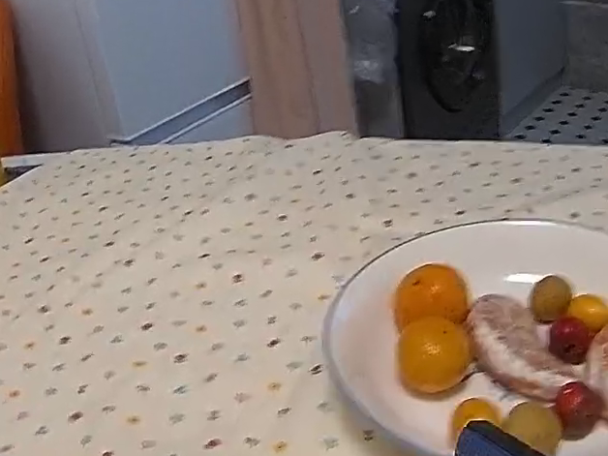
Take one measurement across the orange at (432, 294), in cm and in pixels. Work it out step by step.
Actual size ≈ 4.1 cm
Opposite edges: (393, 298), (467, 291)
Size in pixels = √((467 − 393)² + (298 − 291)²) = 74 px
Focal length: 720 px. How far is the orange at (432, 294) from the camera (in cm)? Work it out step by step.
Distance from the camera = focal length × actual size ÷ size in pixels = 720 × 4.1 ÷ 74 = 39.9 cm
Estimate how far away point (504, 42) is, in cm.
217.5
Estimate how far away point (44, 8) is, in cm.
120.6
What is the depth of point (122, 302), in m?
0.499
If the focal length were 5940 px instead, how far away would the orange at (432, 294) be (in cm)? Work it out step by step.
Distance from the camera = focal length × actual size ÷ size in pixels = 5940 × 4.1 ÷ 74 = 329.1 cm
